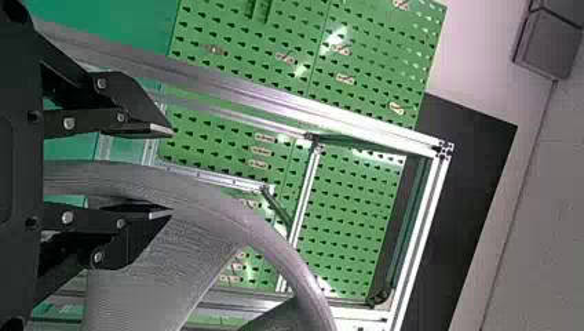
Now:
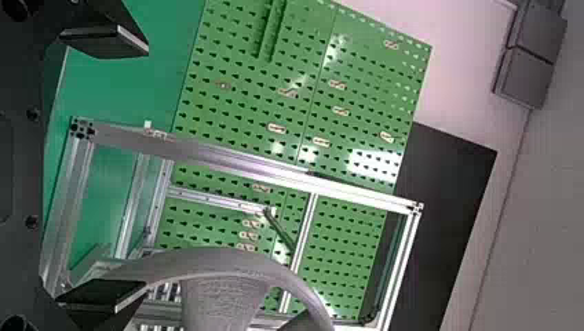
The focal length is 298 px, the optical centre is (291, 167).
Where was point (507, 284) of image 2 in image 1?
[526, 270]
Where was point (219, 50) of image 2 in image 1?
[209, 9]
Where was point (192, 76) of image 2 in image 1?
[178, 39]
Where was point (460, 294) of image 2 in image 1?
[474, 280]
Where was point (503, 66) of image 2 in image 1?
[525, 32]
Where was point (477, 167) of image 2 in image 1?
[494, 143]
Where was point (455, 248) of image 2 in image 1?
[469, 232]
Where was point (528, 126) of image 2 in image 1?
[551, 99]
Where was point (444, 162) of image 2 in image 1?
[458, 137]
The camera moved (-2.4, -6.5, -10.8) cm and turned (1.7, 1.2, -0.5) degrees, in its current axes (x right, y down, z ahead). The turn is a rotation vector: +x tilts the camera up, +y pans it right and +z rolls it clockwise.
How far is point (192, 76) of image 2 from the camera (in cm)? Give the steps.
Same point in image 1: (178, 39)
Lens distortion: small
With the camera's turn undone = (178, 39) rotated by (-1.7, -1.2, 0.5) degrees = (173, 47)
Disparity in y = 47 - 76 = -29 px
Pixels from centre = 47 - 167 = -120 px
Depth = (focal length · move down - pixels from centre · move ahead) / disparity = (298 · (-6.5) - (-120) · (-10.8)) / (-29) = (-1937 - 1296) / (-29) = -3233 / (-29) = 111.5 cm
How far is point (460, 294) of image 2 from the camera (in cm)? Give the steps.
Same point in image 1: (474, 280)
Lens distortion: small
With the camera's turn undone = (474, 280) rotated by (-1.7, -1.2, 0.5) degrees = (467, 290)
Disparity in x = 467 - 460 = 7 px, too small to triangulate
Estimated depth ≈ 172.6 cm
